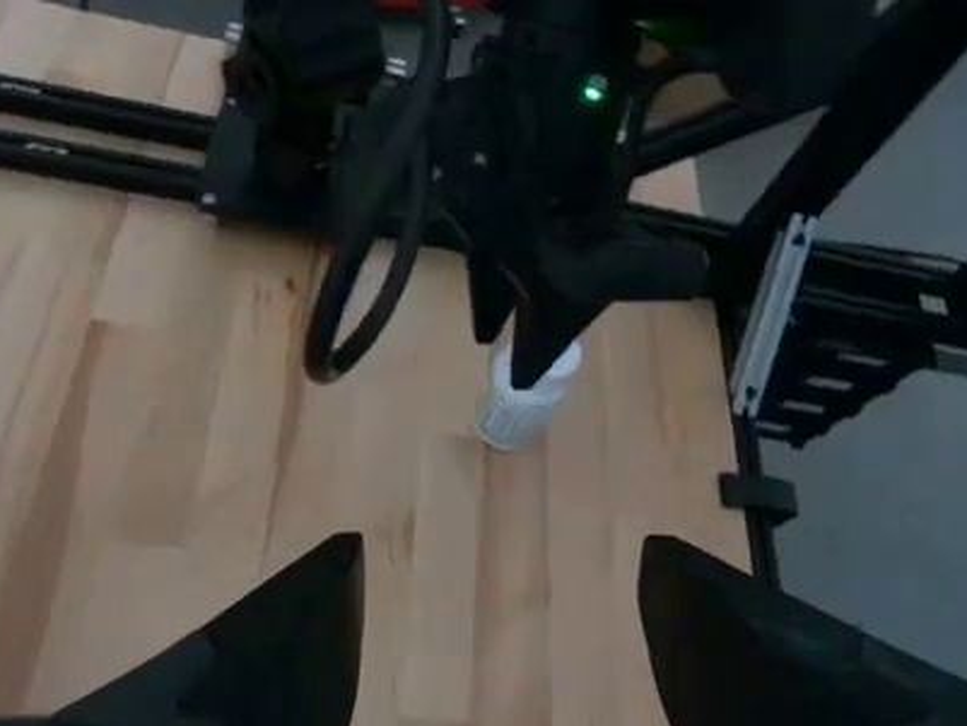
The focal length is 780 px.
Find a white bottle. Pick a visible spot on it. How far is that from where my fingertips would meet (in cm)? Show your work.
Where the fingertips would meet: at (514, 578), depth ≈ 11.0 cm
White bottle: at (519, 411), depth ≈ 50.6 cm
Forward = object depth - fingertip depth = 50.6 - 11.0 = 39.6 cm
Right of the fingertips ≈ 4.0 cm
Down from the fingertips ≈ -3.9 cm
Straight-line distance = √(forward² + right² + down²) = √(39.6² + 4.0² + (-3.9)²) = 40.0 cm
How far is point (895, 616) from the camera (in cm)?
158.9
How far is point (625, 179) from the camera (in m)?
0.332
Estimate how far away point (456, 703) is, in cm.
46.5
